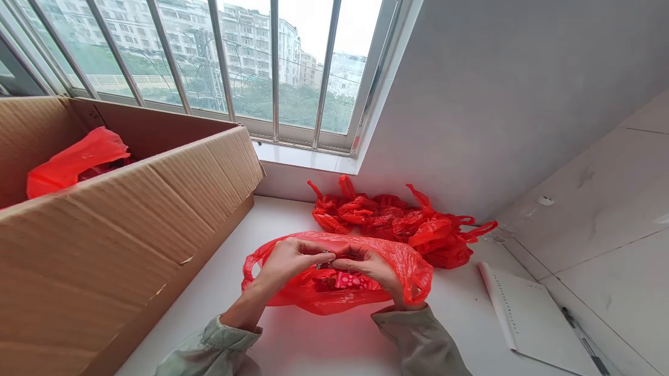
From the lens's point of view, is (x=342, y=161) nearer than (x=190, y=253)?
No

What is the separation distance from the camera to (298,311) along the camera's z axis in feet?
0.976

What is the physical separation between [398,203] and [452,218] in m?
0.154

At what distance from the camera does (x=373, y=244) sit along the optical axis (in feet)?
1.000

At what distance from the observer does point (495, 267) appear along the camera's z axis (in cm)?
55.7

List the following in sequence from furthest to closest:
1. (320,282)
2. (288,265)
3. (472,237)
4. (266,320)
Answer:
(472,237) > (320,282) > (266,320) > (288,265)

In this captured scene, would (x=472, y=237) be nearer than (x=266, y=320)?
No

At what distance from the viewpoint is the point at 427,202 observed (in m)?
0.460

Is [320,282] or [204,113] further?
[204,113]

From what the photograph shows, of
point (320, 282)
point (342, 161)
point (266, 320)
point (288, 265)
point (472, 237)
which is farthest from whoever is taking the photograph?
point (342, 161)

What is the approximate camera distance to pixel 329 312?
265mm

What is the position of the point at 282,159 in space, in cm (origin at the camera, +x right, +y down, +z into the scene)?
(-18.2, -13.3, 70.0)

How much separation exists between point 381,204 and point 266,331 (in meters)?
0.435

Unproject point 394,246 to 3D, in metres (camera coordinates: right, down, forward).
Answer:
(0.101, 0.130, 0.310)

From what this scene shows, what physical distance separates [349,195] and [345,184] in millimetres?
44

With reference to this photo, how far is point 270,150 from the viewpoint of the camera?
680mm

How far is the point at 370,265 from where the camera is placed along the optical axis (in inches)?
10.86

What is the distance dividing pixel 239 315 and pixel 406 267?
0.213m

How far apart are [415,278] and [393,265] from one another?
62mm

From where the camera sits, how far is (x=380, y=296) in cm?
28.4

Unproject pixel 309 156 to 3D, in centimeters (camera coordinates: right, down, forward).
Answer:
(-8.4, -14.6, 67.9)

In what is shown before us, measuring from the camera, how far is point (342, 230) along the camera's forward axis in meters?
0.484

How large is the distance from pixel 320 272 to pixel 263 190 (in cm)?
37.7
